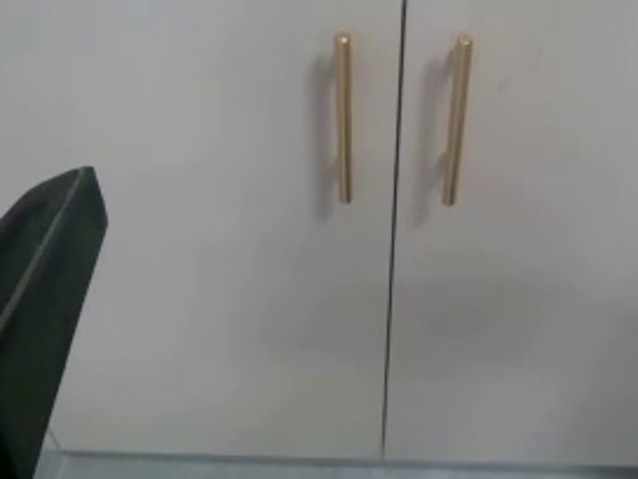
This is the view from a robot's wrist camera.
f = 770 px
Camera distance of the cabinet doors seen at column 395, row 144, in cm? Along the camera's viewing axis, the cabinet doors seen at column 395, row 144 is 57.5 cm out.
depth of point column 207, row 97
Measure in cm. Point column 207, row 97 has a depth from the camera of 54.6 cm.
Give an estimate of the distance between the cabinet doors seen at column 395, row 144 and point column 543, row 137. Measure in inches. A straight line from the cabinet doors seen at column 395, row 144 to point column 543, row 137 would be 4.3 in long.
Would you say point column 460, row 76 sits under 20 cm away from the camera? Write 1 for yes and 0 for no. 0
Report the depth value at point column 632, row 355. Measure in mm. Looking through the camera, point column 632, row 355 is about 764 mm away.
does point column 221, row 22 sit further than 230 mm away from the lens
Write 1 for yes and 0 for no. 1
